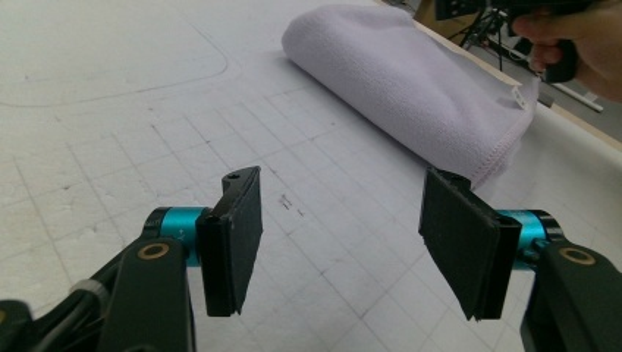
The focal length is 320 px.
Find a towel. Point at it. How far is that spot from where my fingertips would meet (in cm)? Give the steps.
Where the fingertips would meet: at (340, 193), depth ≈ 11.2 cm
Towel: at (411, 81), depth ≈ 21.7 cm
Forward = object depth - fingertip depth = 21.7 - 11.2 = 10.5 cm
Right of the fingertips ≈ 5.9 cm
Down from the fingertips ≈ -7.1 cm
Straight-line distance = √(forward² + right² + down²) = √(10.5² + 5.9² + (-7.1)²) = 14.0 cm
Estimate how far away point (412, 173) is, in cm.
20.7
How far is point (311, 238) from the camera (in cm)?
15.1
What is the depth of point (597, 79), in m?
0.29
